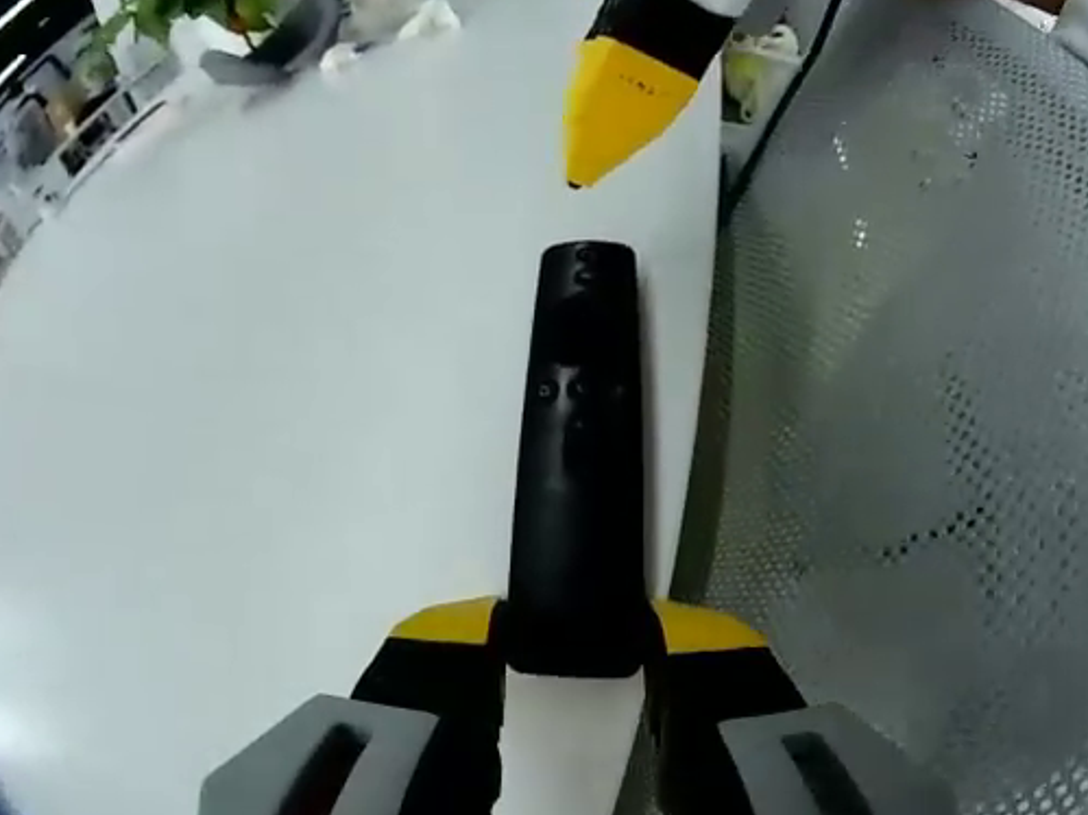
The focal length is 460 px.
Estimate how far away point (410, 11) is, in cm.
36.2
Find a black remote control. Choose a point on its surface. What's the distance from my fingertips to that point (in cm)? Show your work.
Where the fingertips would meet: at (574, 549), depth ≈ 12.4 cm
Black remote control: at (574, 615), depth ≈ 10.2 cm
Ahead = object depth - fingertip depth = 10.2 - 12.4 = -2.2 cm
Right of the fingertips ≈ 0.0 cm
Down from the fingertips ≈ 0.9 cm
Distance = √(ahead² + right² + down²) = √((-2.2)² + 0.0² + 0.9²) = 2.4 cm
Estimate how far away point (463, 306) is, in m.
0.178
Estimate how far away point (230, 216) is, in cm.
22.5
